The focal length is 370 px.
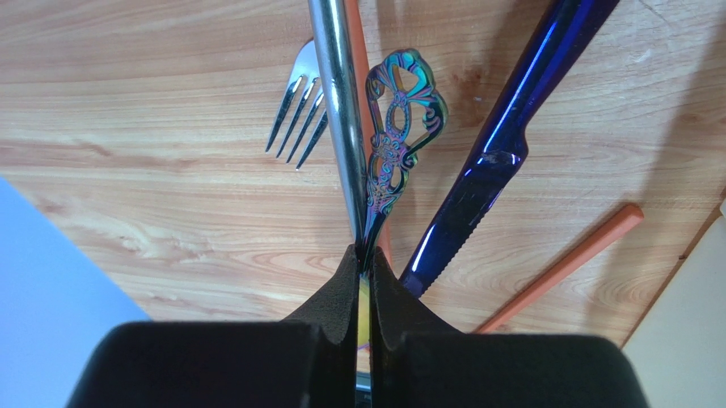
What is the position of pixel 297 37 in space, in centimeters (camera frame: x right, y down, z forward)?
(-2.7, -6.5, 14.0)

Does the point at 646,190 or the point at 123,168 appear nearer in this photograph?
the point at 646,190

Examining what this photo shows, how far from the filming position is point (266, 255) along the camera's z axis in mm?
253

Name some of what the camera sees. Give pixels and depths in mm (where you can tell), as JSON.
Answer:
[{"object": "tabletop", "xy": [127, 170], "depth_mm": 223}, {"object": "silver stem", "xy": [334, 102], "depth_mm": 112}, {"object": "orange chopstick", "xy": [562, 267], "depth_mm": 187}, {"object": "rainbow-tinted utensil", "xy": [393, 127]}, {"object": "blue knife", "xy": [502, 144], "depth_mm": 141}]

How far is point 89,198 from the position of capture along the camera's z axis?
256mm

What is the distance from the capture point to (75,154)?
22.5cm

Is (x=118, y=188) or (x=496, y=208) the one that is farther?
(x=118, y=188)

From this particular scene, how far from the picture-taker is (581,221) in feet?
0.554

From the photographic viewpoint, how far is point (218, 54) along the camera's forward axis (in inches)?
6.04

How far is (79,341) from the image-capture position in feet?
1.264

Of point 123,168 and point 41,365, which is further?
point 41,365

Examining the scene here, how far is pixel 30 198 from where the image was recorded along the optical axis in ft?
0.908

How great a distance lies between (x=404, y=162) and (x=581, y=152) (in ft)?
0.250

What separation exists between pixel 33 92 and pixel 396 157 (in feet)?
0.684

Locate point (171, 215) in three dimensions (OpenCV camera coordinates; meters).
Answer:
(-0.132, 0.005, 0.246)

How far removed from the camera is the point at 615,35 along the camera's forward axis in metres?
0.115

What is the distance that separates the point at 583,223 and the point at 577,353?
0.525ft

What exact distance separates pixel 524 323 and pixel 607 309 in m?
0.049
